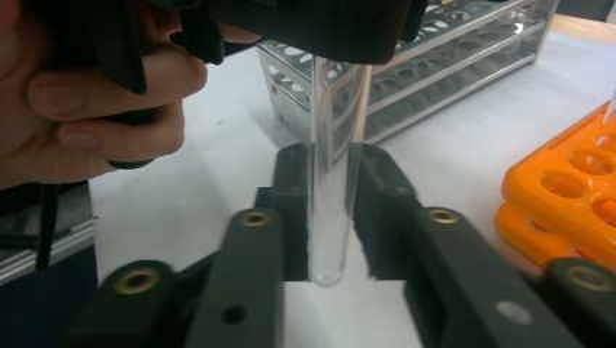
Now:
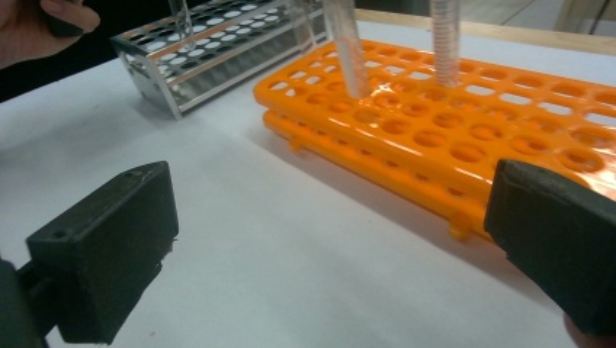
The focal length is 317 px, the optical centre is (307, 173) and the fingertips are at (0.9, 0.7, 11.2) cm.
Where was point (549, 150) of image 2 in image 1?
out of view
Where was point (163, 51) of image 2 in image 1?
[343, 81]
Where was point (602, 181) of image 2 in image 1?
out of view
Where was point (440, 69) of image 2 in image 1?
out of view
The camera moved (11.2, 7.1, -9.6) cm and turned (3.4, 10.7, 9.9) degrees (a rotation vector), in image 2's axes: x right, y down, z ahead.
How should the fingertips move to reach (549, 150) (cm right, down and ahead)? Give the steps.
In image 1: out of view, so can't triangulate
Depth by eye ≈ 16.3 cm
Right of the camera ≈ 12.6 cm
Down from the camera ≈ -1.2 cm
From the fingertips = (right, down, depth) - fingertips = (12.6, -1.2, 16.3) - (0.9, 0.7, 11.2) = (11.7, -1.9, 5.1) cm
Between the fingers? no
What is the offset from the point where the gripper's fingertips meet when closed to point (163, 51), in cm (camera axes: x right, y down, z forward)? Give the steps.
In image 1: (343, 81)
Lens distortion: small
Corrected for the turn = (343, 81) rotated by (-3.4, -10.7, -9.9) degrees = (269, 101)
Disparity in x = 269 - 163 = 106 px
Pixels from centre = 269 - 307 = -38 px
Depth = (focal length · move right - pixels from centre · move ahead) / disparity = (317 · 11.2 - (-38) · (-9.6)) / 106 = (3550.4 - 364.8) / 106 = 3185.6 / 106 = 30.1 cm
Right of the camera ≈ -13.8 cm
Down from the camera ≈ -11.7 cm
From the fingertips = (right, down, depth) - fingertips = (-13.8, -11.7, 30.1) - (0.9, 0.7, 11.2) = (-14.7, -12.4, 18.9) cm
Between the fingers? no
